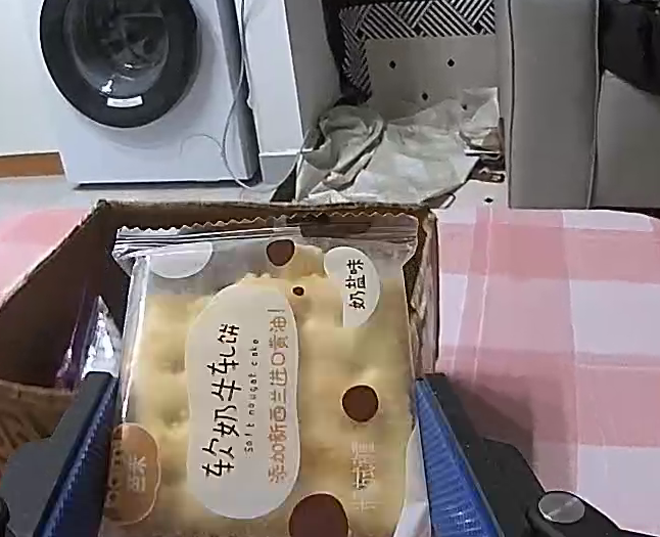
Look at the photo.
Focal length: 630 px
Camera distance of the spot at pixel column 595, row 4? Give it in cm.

120.5

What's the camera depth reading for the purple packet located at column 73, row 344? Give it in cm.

33.0

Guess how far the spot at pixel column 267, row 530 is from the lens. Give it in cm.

10.1

